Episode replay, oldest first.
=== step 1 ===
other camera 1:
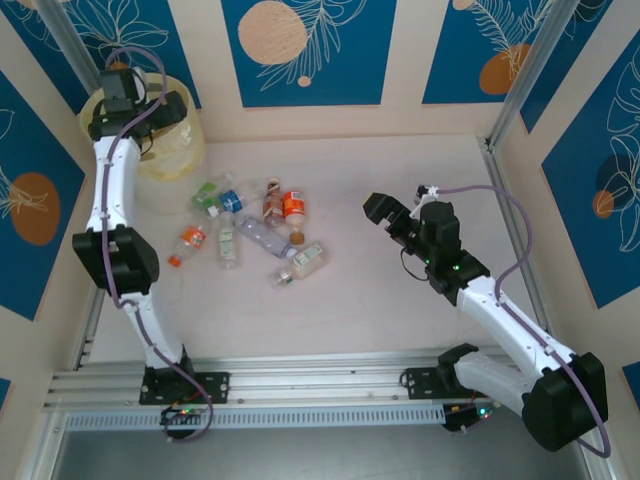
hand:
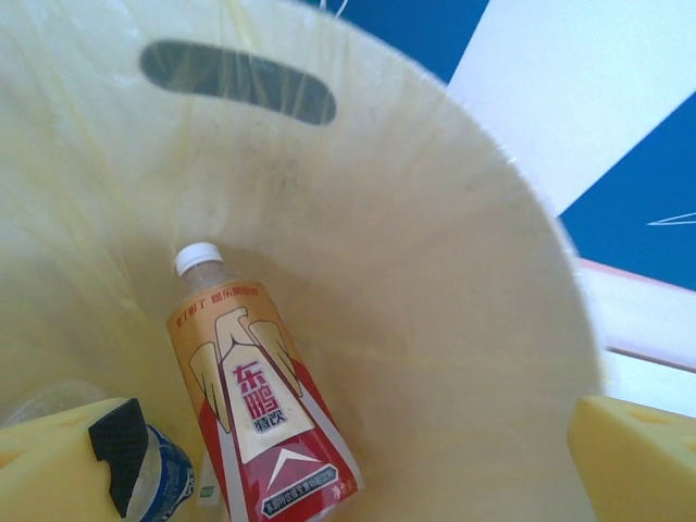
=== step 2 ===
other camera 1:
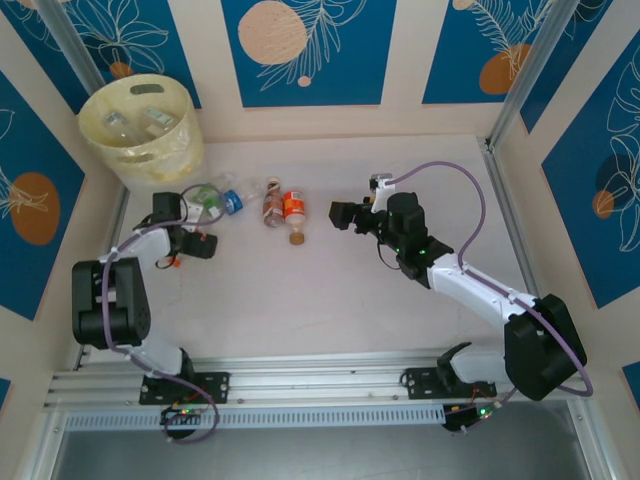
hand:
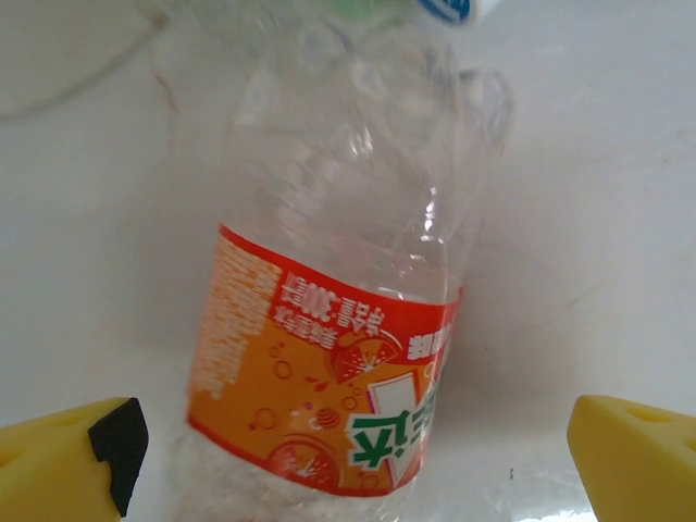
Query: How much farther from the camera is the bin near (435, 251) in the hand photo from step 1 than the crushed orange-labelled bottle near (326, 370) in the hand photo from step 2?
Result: 11.2 centimetres.
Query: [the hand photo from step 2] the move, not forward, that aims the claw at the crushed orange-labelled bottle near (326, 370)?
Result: 0.5 centimetres left, then 2.1 centimetres up.
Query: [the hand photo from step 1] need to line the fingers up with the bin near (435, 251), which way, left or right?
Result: Right.
